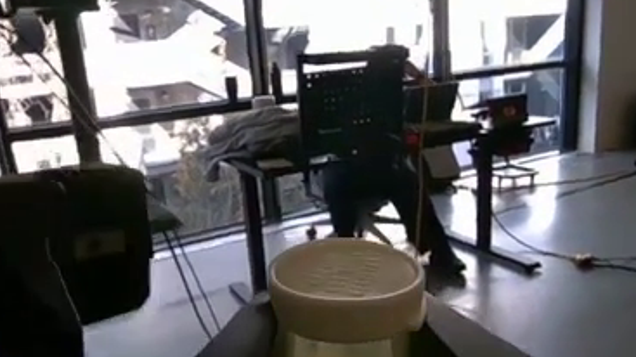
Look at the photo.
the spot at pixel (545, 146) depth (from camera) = 16.3 feet
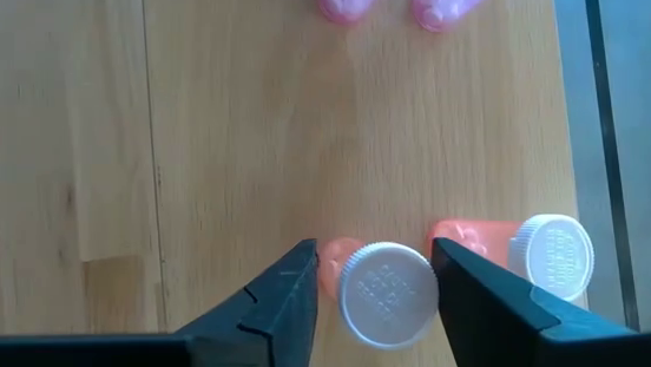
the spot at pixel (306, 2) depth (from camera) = 0.5 feet
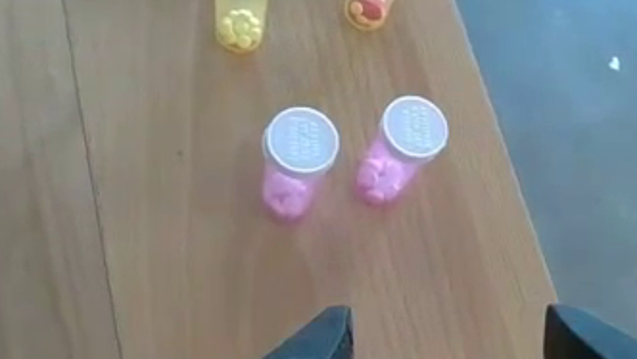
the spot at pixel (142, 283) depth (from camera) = 0.9 feet
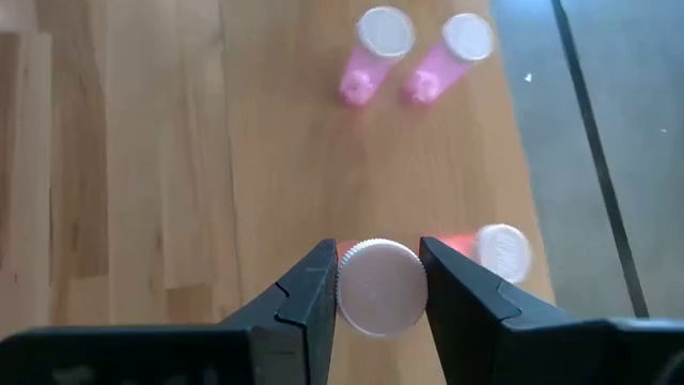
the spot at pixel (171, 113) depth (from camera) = 1.1 feet
